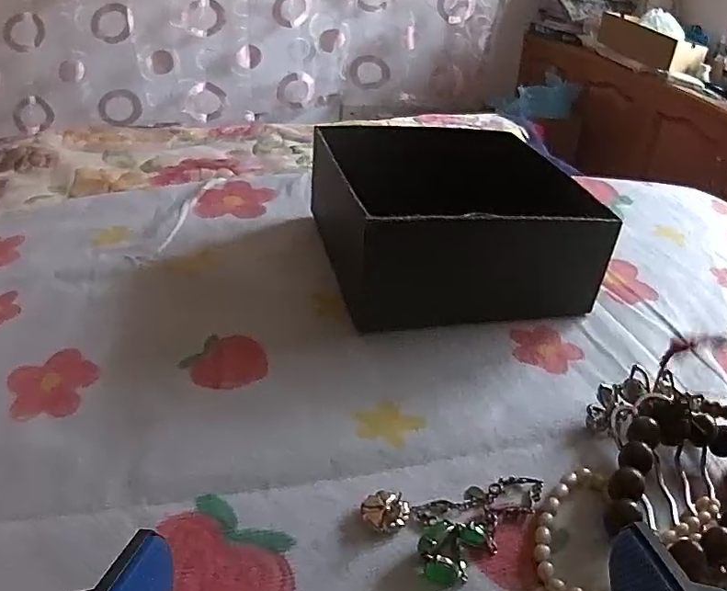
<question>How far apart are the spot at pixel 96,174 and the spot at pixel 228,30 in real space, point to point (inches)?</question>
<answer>Approx. 41.4 inches.</answer>
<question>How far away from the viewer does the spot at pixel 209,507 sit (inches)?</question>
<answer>Approx. 6.7 inches.</answer>
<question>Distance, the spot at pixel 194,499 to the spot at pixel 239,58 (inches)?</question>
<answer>Approx. 79.3 inches.</answer>
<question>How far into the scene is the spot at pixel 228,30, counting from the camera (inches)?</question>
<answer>Approx. 72.2 inches.</answer>
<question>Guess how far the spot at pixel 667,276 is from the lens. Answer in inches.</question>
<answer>Approx. 13.0 inches.</answer>
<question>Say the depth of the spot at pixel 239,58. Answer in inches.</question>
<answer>Approx. 75.1 inches.</answer>
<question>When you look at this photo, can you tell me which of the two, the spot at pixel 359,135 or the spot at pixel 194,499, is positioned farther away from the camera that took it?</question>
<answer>The spot at pixel 359,135.</answer>
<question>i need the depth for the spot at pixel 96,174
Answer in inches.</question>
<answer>Approx. 41.3 inches.</answer>
